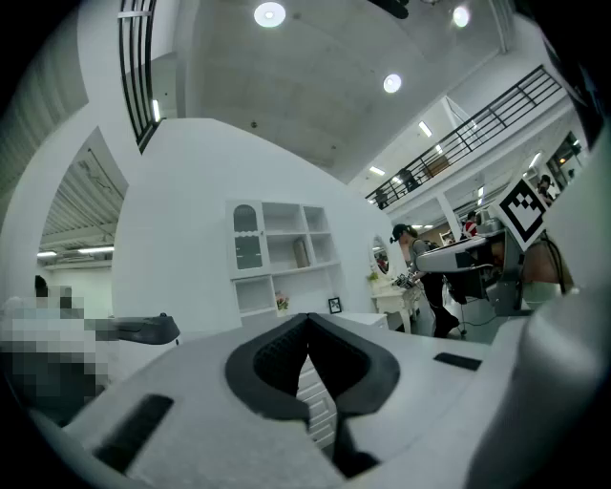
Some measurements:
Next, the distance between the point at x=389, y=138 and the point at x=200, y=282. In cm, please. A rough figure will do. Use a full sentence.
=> distance from the point at x=389, y=138 to the point at x=200, y=282 is roughly 695 centimeters
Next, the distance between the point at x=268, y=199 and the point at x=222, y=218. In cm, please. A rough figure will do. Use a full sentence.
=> distance from the point at x=268, y=199 to the point at x=222, y=218 is roughly 55 centimeters
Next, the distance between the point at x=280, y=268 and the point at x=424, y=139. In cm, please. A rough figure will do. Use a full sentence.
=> distance from the point at x=280, y=268 to the point at x=424, y=139 is roughly 751 centimeters
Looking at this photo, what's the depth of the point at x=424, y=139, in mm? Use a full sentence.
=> The camera is separated from the point at x=424, y=139 by 4207 millimeters.
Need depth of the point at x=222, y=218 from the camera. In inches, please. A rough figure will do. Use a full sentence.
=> Seen from the camera, the point at x=222, y=218 lies at a depth of 50 inches.
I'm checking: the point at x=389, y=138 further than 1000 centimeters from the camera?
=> no
